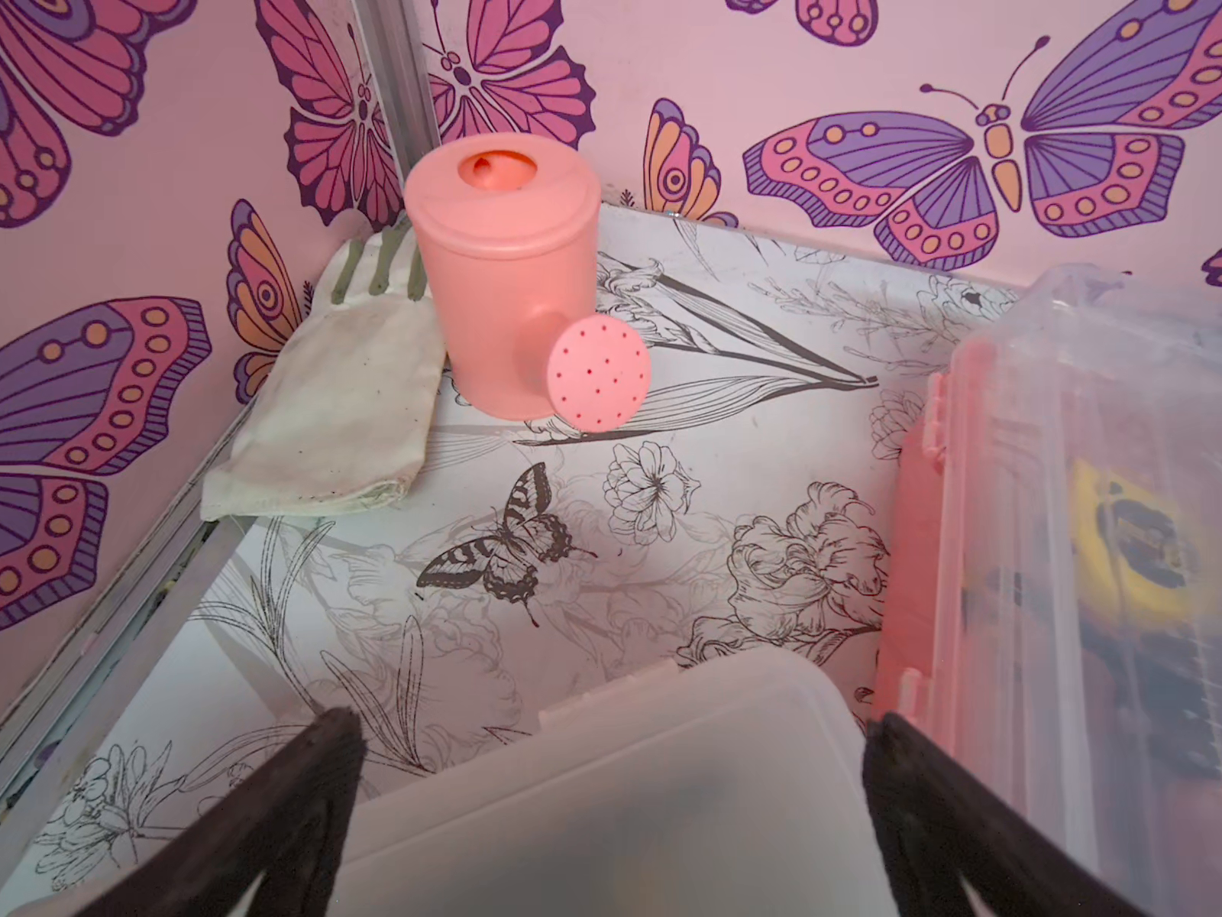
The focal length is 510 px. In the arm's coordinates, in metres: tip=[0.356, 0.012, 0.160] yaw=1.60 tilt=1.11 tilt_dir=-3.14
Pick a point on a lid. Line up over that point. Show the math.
Lid: pixel (499, 192)
Where the gripper would land: (595, 806)
Gap right in the image ≈ -0.054 m
Gap up in the image ≈ 0.216 m
Image right, in the arm's axes = (cos(yaw), sin(yaw)) = (cos(1.60), sin(1.60)) = (-0.029, 1.000)
Image up, in the arm's axes = (-sin(yaw), cos(yaw)) = (-1.000, -0.029)
Move = gap right × image right + gap up × image up = -0.054 × (-0.029, 1.000) + 0.216 × (-1.000, -0.029) = (-0.214, -0.060) m
New position = tip + move = (0.356, 0.012) + (-0.214, -0.060) = (0.142, -0.048) m
Length of the move = √((-0.214)² + (-0.060)²) = 0.222 m
Lined up before moving (within 0.02 m)? 0.222 ≥ 0.02, so no
